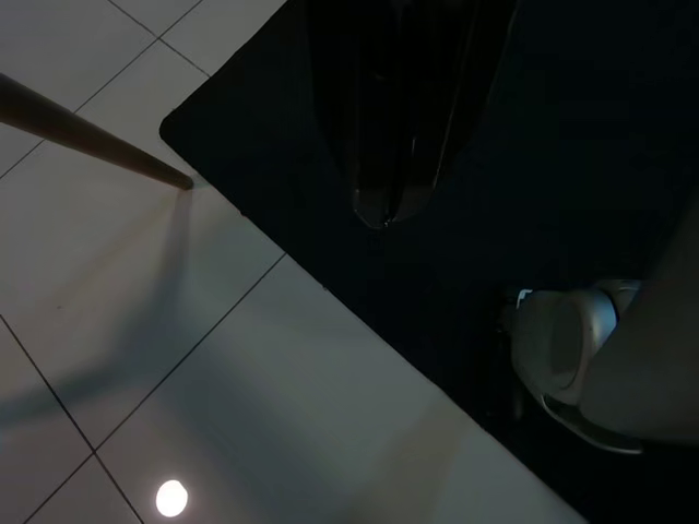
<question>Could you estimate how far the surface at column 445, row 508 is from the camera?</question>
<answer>It's 56.4cm away.</answer>
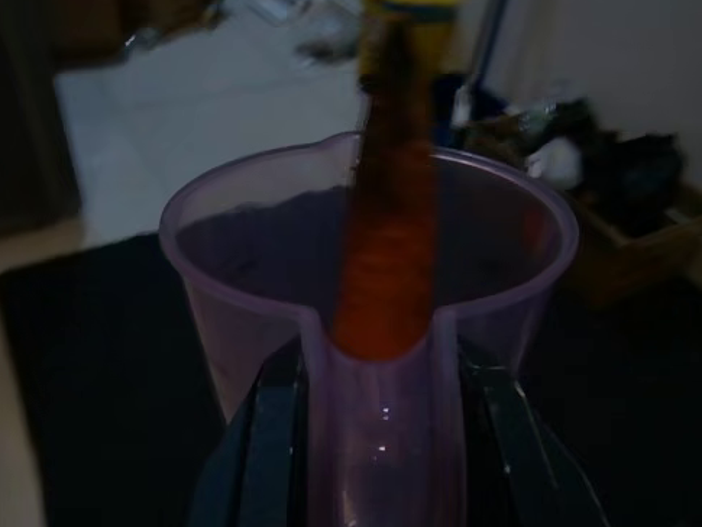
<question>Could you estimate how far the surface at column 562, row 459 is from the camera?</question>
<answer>It's 7.1cm away.</answer>
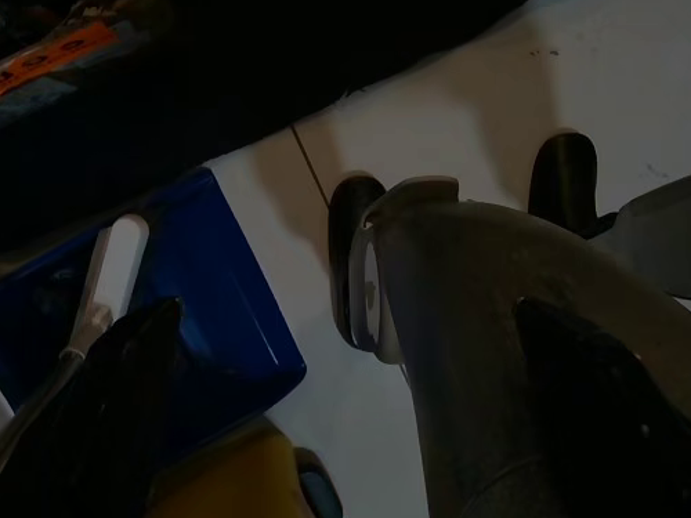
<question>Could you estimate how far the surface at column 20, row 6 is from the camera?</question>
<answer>It's 39.4cm away.</answer>
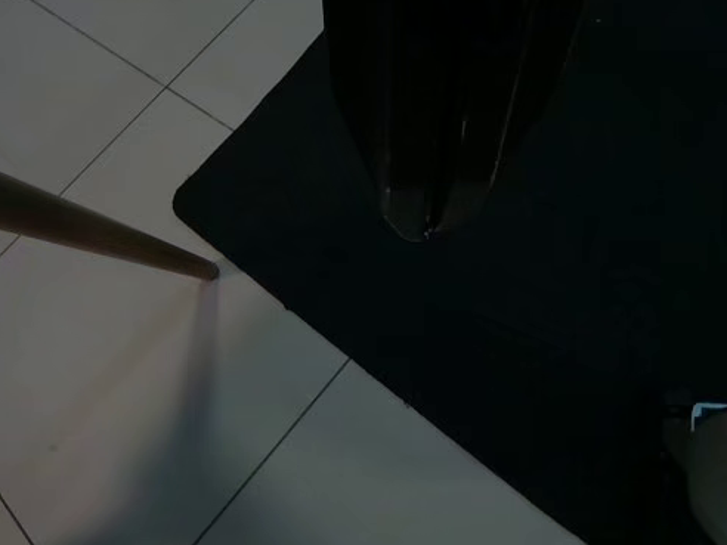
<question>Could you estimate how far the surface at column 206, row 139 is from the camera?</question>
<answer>It's 87.7cm away.</answer>
